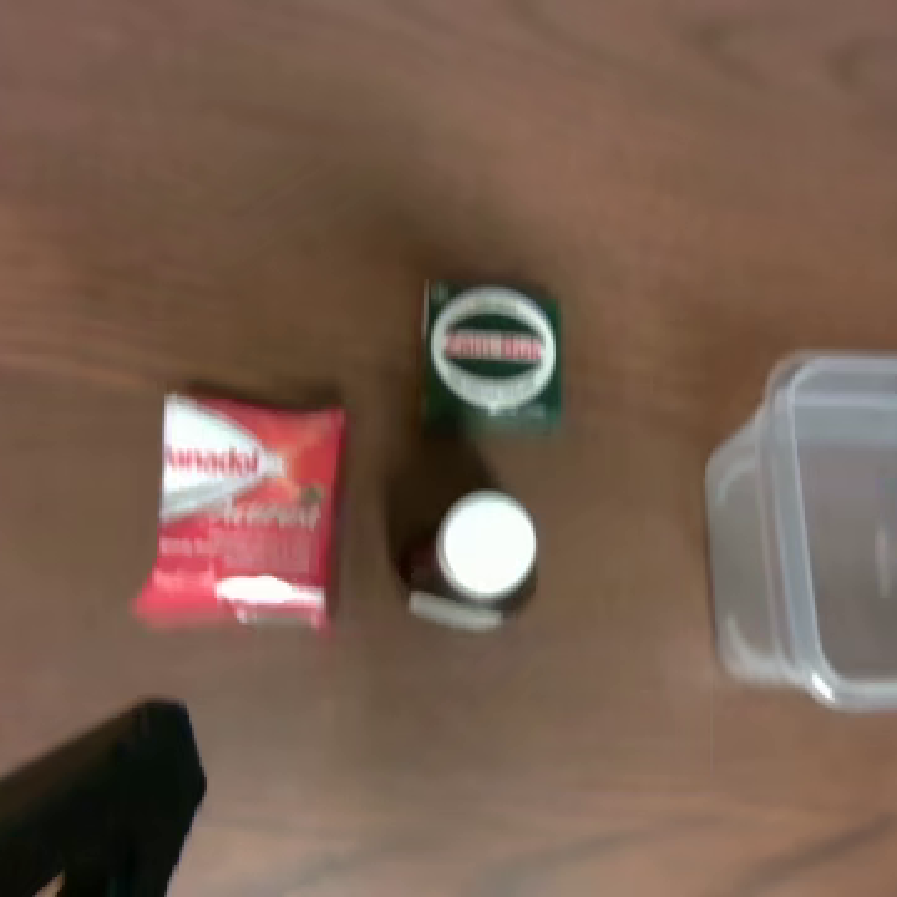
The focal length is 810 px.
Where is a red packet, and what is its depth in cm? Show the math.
Position in the image: (242, 569)
Opposite edges: (232, 620), (251, 406)
Apparent span = sqrt((251 - 232)**2 + (620 - 406)**2) = 215 px
Physical span ~ 8.4 cm
Depth = focal length * physical span / apparent span = 810 * 8.4 / 215 = 31.6 cm
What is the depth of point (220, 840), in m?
0.309
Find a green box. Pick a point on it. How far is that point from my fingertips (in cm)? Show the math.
Where the fingertips would meet: pixel (553, 736), depth ~ 9.5 cm
Green box: pixel (492, 322), depth ~ 37.1 cm
Forward = object depth - fingertip depth = 37.1 - 9.5 = 27.6 cm
Right of the fingertips ~ -3.1 cm
Down from the fingertips ~ -9.2 cm
Straight-line distance = sqrt(forward**2 + right**2 + down**2) = sqrt(27.6**2 + (-3.1)**2 + (-9.2)**2) = 29.3 cm
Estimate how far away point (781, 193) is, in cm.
46.4
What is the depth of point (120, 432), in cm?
34.5
